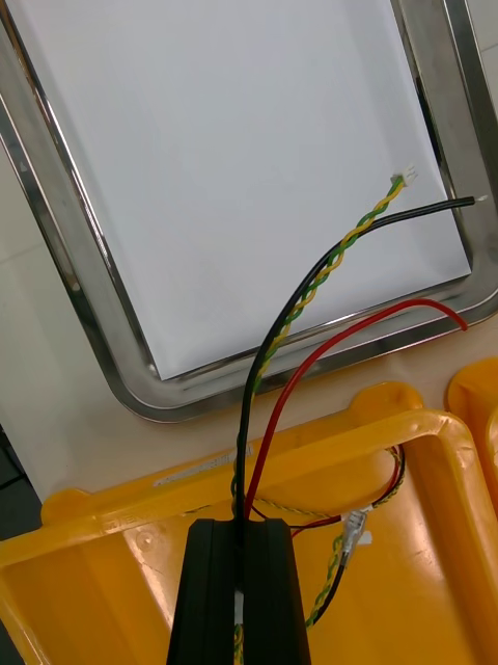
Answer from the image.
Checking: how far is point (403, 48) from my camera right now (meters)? 0.232 meters
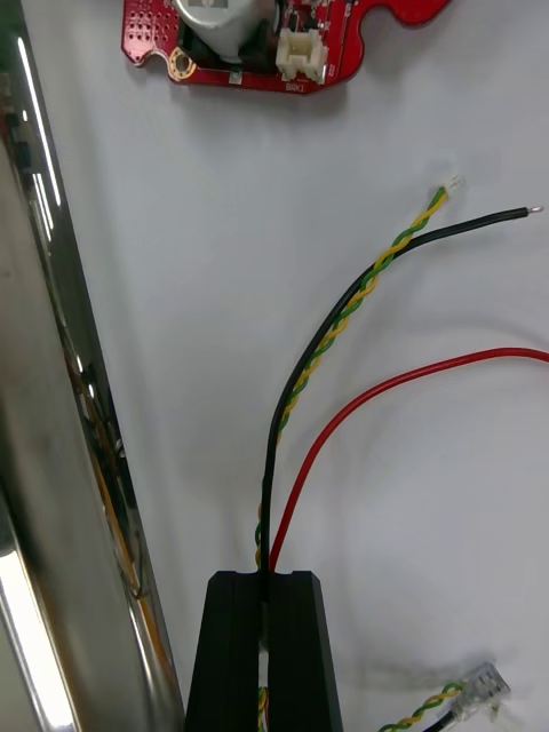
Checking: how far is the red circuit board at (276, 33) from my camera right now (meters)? 0.081 meters
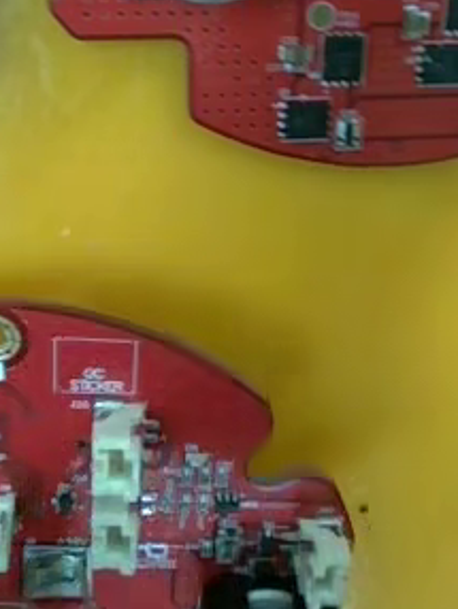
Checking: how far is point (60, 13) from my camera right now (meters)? 0.097 meters
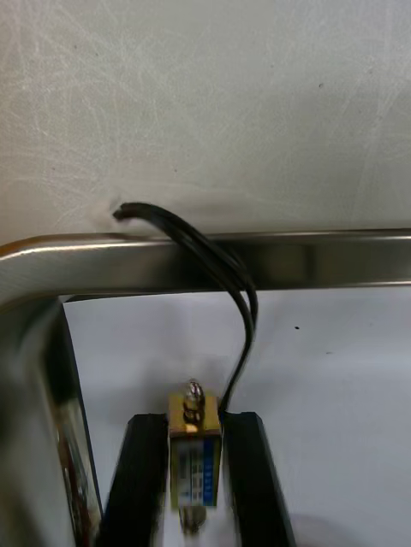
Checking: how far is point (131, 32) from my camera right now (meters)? 0.078 meters
